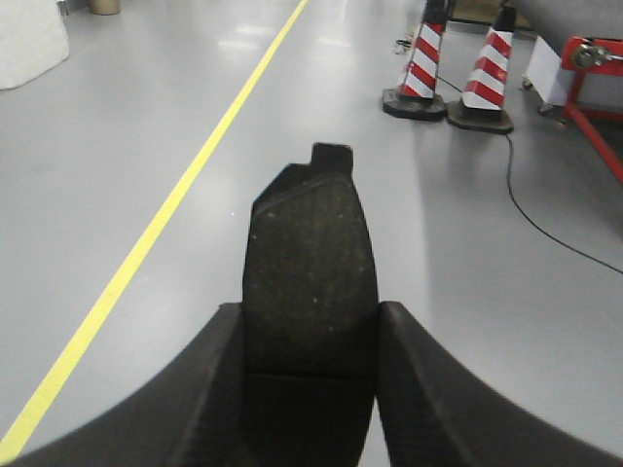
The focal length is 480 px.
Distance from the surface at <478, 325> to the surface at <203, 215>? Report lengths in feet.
Approximately 3.4 feet.

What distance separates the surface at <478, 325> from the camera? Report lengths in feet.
Roughly 5.0 feet.

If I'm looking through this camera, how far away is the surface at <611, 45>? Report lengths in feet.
I'd say 4.6 feet.

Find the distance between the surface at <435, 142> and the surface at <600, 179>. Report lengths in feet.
I get 2.6 feet.

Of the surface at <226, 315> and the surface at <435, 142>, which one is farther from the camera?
The farther one is the surface at <435, 142>.

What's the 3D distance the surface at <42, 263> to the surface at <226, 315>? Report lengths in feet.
Close to 5.5 feet.

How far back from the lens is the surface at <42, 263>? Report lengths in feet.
I'd say 5.1 feet.

